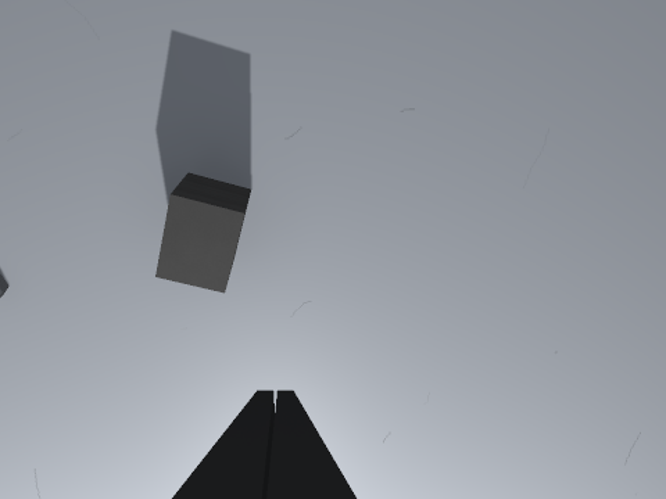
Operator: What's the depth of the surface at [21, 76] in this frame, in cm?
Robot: The camera is 20.3 centimetres from the surface at [21, 76].
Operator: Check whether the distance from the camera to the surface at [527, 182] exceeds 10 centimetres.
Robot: Yes
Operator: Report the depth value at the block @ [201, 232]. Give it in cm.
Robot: Its depth is about 20.0 centimetres.
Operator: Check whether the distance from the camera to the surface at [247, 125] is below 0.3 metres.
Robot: Yes
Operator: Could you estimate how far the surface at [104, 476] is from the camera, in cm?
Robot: 29.8 centimetres.
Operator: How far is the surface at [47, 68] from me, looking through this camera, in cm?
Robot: 20.2 centimetres, roughly.
